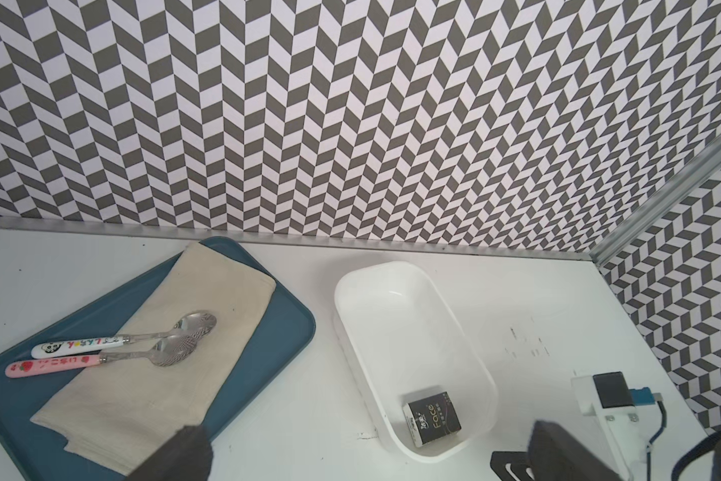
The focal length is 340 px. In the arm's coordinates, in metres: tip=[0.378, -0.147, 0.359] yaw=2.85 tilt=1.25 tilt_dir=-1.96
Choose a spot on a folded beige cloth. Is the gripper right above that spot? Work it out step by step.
Folded beige cloth: pixel (165, 388)
Going straight down, the gripper lands: below the picture
Gap right in the picture ≈ -0.115 m
Gap up in the picture ≈ 0.118 m
Picture right, in the arm's axes = (cos(yaw), sin(yaw)) = (cos(2.85), sin(2.85)) = (-0.958, 0.287)
Picture up, in the arm's axes = (-sin(yaw), cos(yaw)) = (-0.287, -0.958)
Move = gap right × picture right + gap up × picture up = -0.115 × (-0.958, 0.287) + 0.118 × (-0.287, -0.958) = (0.076, -0.146) m
New position = tip + move = (0.378, -0.147) + (0.076, -0.146) = (0.454, -0.293) m
Distance to move = √(0.076² + (-0.146)²) = 0.165 m
Lined up (within 0.02 m)? 0.165 ≥ 0.02, so no
